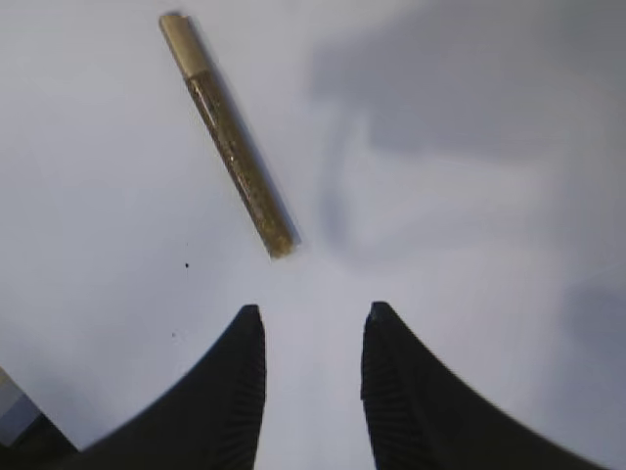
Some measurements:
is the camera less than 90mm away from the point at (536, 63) No
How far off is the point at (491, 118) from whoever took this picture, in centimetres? ~22.9cm
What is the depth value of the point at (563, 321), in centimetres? ~23.5cm
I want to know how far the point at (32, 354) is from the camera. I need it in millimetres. ~299mm
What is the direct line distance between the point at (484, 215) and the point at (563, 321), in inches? ~2.5in
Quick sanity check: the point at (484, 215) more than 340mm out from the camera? No
